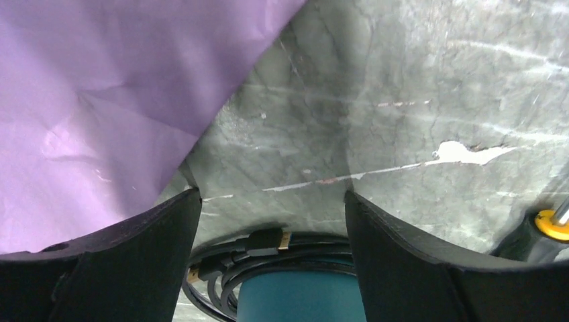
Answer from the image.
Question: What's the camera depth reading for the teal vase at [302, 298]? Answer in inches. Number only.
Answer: 6.4

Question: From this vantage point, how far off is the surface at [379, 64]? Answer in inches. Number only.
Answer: 4.0

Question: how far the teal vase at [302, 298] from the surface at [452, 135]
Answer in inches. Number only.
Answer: 4.5

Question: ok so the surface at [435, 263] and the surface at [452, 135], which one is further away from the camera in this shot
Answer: surface at [452, 135]

